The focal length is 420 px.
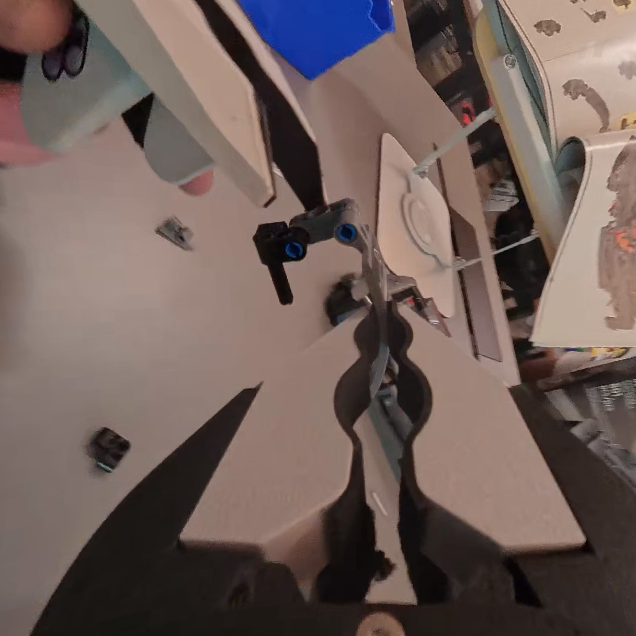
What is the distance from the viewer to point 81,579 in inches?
2.46

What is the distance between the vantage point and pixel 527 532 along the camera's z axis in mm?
58

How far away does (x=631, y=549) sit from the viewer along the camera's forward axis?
0.053 metres

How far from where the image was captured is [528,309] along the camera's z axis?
1.852m

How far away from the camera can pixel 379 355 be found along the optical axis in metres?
0.129

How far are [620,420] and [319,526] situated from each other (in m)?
0.535

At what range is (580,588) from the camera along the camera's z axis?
0.165 feet

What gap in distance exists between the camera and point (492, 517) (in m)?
0.061

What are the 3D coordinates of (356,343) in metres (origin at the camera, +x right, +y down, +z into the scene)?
(0.012, 0.007, 0.110)

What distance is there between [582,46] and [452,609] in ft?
1.725

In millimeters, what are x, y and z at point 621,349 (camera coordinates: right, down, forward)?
(352, 35, 430)

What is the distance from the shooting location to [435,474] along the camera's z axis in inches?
2.77

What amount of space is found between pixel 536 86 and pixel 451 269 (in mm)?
244

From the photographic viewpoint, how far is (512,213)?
2617mm

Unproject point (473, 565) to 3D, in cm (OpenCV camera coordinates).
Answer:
(2.5, 4.0, 6.2)
